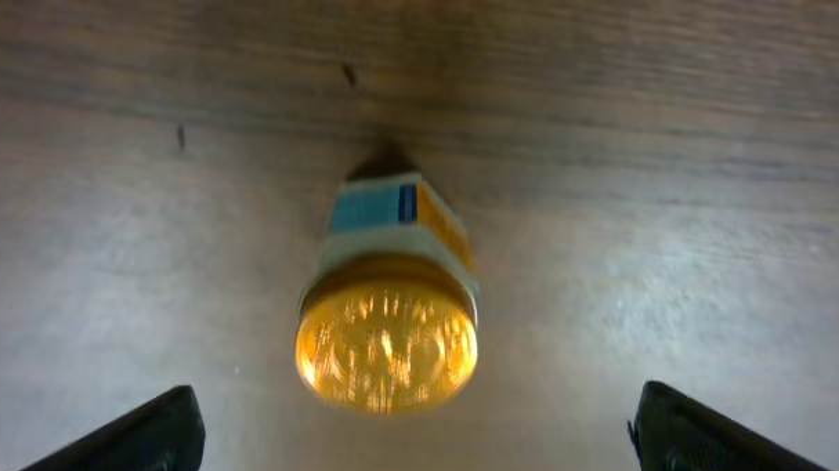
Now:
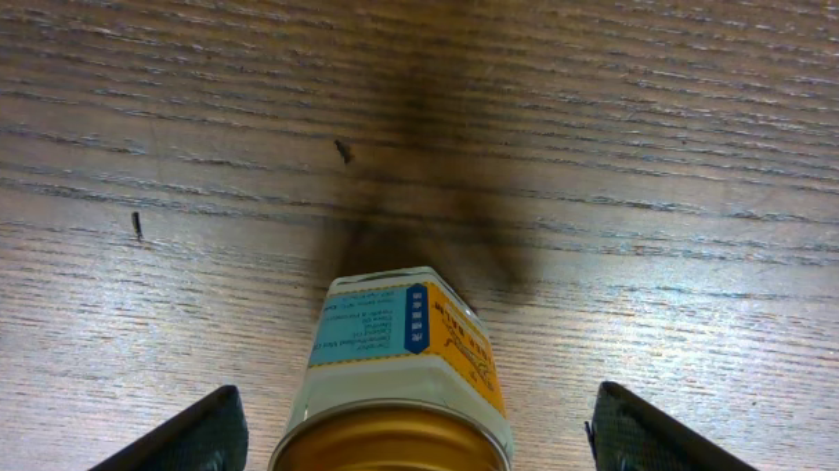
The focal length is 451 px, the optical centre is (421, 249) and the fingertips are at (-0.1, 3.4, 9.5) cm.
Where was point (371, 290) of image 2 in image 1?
[372, 188]
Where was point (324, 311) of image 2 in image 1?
[335, 203]
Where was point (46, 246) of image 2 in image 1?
[105, 157]
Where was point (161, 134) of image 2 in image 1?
[198, 60]
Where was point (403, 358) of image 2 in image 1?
[396, 227]
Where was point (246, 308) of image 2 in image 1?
[270, 210]
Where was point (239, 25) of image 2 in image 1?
out of view
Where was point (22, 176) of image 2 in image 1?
[86, 96]
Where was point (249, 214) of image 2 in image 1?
[272, 129]
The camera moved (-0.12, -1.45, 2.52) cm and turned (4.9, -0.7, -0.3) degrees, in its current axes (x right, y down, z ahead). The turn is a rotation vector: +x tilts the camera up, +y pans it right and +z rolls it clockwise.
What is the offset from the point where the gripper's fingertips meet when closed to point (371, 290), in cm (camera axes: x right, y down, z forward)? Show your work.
Same point in image 1: (372, 188)
Lens distortion: small
Corrected for the turn = (372, 188) rotated by (-4.9, 0.7, 0.3) degrees = (378, 227)
Shift in y = 227 - 290 = -63 px
Pixels from centre = 227 - 249 = -22 px
Depth = (focal length * move down - pixels from centre * move ahead) / shift = (451 * (-1.45) - (-22) * 2.52) / (-63) = (-653.95 - (-55.44)) / (-63) = -598.51 / (-63) = 9.5 cm
Right of the camera = (x - centre x) * depth / focal length = (371 - 421) * 9.5 / 451 = -1.1 cm
Down from the camera = (y - centre y) * depth / focal length = (290 - 249) * 9.5 / 451 = 0.9 cm
Offset = (right, down, depth) - fingertips = (-1.1, 0.9, 9.5) - (-0.1, 3.4, 9.5) = (-1.0, -2.5, 0.0) cm
Between the fingers? no
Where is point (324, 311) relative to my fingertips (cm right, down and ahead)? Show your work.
Same point in image 1: (335, 203)
Lens distortion: small
Corrected for the turn = (335, 203) rotated by (-4.9, 0.7, 0.3) degrees = (341, 241)
Shift in y = 241 - 311 = -70 px
Pixels from centre = 241 - 249 = -8 px
Depth = (focal length * move down - pixels from centre * move ahead) / shift = (451 * (-1.45) - (-8) * 2.52) / (-70) = (-653.95 - (-20.16)) / (-70) = -633.79 / (-70) = 9.1 cm
Right of the camera = (x - centre x) * depth / focal length = (324 - 421) * 9.1 / 451 = -2.0 cm
Down from the camera = (y - centre y) * depth / focal length = (311 - 249) * 9.1 / 451 = 1.3 cm
Offset = (right, down, depth) - fingertips = (-2.0, 1.3, 9.1) - (-0.1, 3.4, 9.5) = (-1.9, -2.1, -0.4) cm
Between the fingers? no
